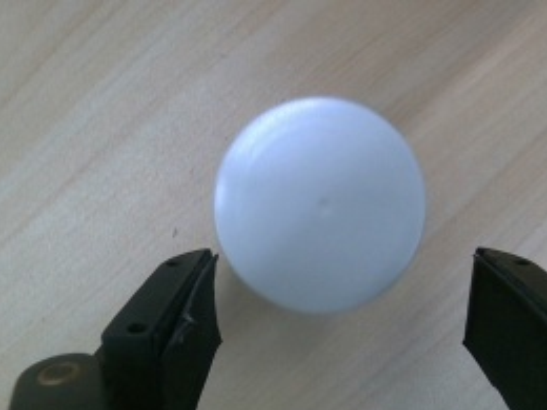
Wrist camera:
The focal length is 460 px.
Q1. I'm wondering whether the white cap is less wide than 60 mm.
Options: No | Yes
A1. Yes

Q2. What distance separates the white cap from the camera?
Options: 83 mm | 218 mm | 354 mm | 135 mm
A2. 83 mm

